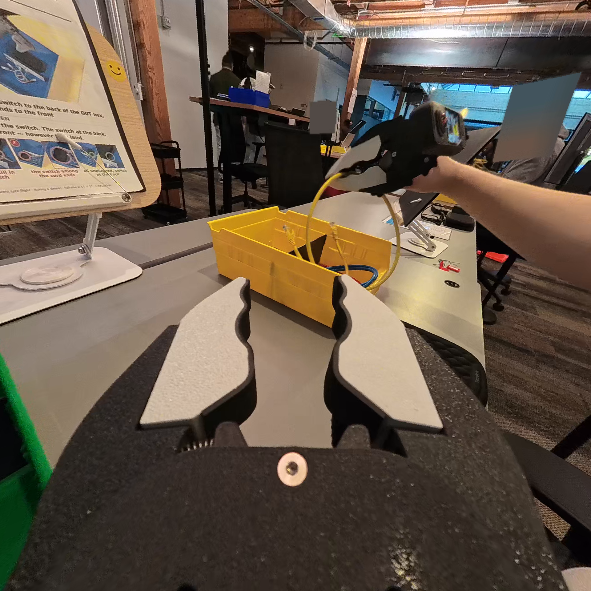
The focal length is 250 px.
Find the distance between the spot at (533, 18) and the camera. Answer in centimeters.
364.2 centimetres
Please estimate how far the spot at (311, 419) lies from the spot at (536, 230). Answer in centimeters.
35.7 centimetres
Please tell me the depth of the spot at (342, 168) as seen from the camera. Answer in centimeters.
37.2 centimetres
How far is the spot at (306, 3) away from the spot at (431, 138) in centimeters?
573.1 centimetres
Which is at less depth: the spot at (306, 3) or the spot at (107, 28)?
the spot at (107, 28)
